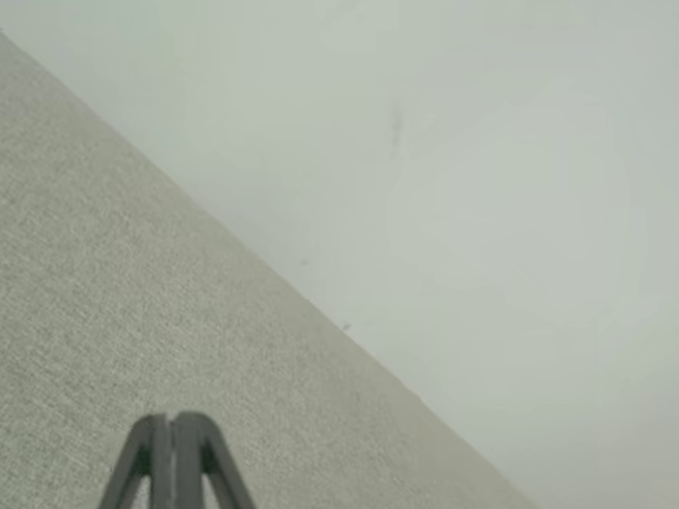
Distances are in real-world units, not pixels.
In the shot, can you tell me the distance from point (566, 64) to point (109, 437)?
578mm

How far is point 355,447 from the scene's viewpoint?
1.088 ft

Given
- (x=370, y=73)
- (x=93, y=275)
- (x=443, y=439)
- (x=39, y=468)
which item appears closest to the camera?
(x=39, y=468)

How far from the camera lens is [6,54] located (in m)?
0.361

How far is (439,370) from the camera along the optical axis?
0.804 m

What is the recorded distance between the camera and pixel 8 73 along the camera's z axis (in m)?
0.342

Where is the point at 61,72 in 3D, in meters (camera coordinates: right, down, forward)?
(-0.256, -0.174, 0.626)

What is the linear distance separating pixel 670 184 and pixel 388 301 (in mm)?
270

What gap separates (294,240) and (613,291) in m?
0.326

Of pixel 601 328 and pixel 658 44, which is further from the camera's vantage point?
pixel 601 328

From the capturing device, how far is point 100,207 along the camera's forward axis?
303 mm

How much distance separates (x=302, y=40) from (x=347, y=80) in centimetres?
5.3

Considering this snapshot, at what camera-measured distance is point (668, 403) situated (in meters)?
0.843

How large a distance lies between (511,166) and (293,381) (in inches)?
17.24

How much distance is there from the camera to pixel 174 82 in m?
0.642

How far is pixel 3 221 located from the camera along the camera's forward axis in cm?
24.1

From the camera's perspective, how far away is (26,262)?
0.234 metres

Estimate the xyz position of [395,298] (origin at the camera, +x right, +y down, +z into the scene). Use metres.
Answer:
(0.057, 0.049, 0.759)

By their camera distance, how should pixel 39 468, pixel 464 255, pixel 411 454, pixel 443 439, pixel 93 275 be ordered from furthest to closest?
pixel 464 255
pixel 443 439
pixel 411 454
pixel 93 275
pixel 39 468

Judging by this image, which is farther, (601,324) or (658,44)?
(601,324)

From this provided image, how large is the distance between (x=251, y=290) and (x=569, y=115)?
0.425 meters

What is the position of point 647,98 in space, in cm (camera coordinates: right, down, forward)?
(25.8, -12.9, 69.5)

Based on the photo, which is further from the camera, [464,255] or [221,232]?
[464,255]
